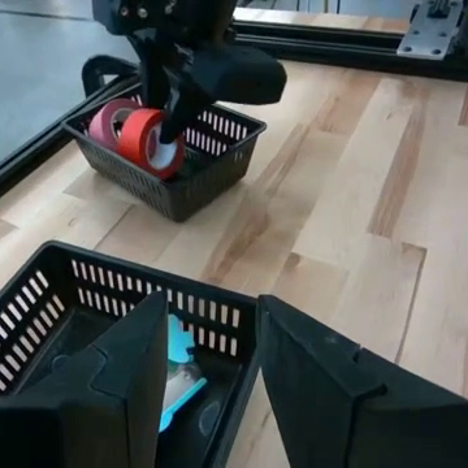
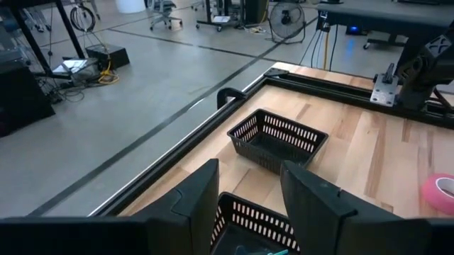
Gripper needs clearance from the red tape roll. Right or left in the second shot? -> Left
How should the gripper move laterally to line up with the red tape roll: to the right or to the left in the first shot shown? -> Left
